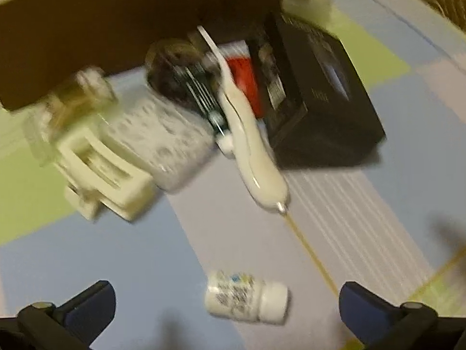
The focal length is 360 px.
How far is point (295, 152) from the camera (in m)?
0.242
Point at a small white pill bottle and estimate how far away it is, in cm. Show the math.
Location: (246, 297)
Endpoints: (205, 291), (289, 306)
Apparent size = sqrt((289 - 205)^2 + (306 - 291)^2) = 85 px
Actual size ≈ 5.1 cm
Distance from the camera = focal length * actual size / apparent size = 360 * 5.1 / 85 = 21.6 cm
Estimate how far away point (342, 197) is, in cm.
26.5
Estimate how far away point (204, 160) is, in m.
0.279
